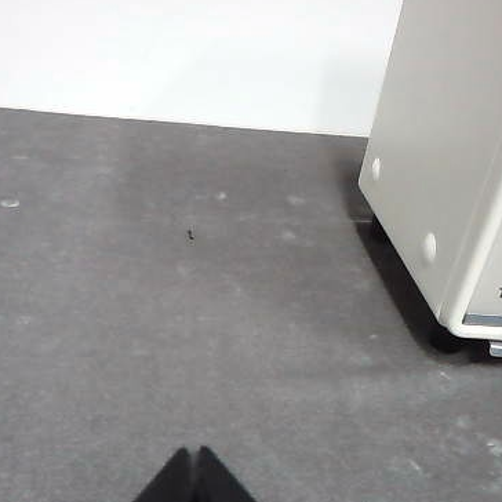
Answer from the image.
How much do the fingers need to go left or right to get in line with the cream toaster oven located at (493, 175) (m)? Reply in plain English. Measured sideways from the fingers, the position of the cream toaster oven located at (493, 175) is 0.140 m to the right.
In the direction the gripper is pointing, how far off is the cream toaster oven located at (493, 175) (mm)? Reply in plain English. Along the gripper's pointing direction, the cream toaster oven located at (493, 175) lies ahead of the fingertips by 196 mm.
